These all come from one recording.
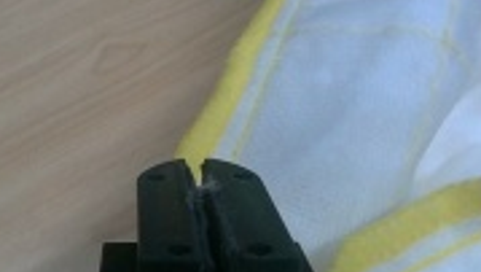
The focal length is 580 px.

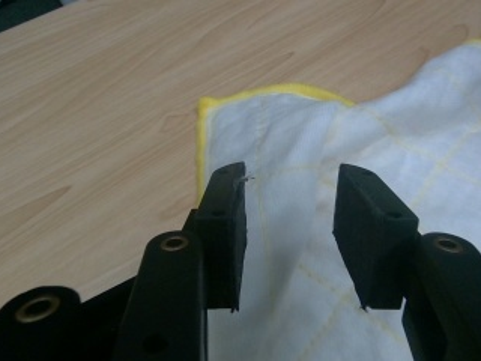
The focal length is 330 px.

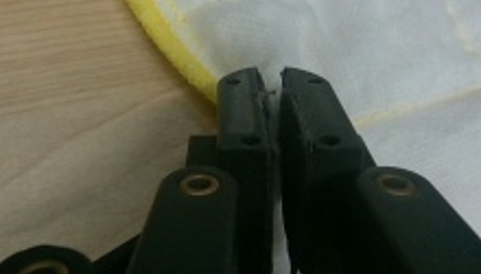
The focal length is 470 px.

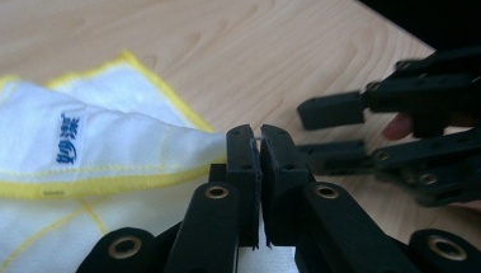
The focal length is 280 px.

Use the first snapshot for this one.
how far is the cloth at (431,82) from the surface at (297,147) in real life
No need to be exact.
4 centimeters or so.
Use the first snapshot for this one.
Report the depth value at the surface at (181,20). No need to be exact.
21 centimeters.
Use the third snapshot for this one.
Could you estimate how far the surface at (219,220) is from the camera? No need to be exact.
That's 6 centimeters.
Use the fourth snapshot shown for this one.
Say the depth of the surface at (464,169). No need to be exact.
12 centimeters from the camera.
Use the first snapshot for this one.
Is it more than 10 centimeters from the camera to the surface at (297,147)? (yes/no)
Yes
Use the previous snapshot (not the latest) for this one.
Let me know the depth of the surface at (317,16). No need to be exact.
12 centimeters from the camera.
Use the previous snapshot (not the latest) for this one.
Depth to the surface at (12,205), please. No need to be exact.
Its depth is about 10 centimeters.
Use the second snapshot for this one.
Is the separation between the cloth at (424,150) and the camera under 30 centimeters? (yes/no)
Yes
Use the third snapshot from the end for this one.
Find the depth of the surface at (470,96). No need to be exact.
Its depth is about 17 centimeters.
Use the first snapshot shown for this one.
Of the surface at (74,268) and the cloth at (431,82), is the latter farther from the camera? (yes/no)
Yes
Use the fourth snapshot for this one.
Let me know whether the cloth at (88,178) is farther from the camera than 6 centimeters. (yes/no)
Yes
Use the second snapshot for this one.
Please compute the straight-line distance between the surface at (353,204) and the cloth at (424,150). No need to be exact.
11 centimeters or so.
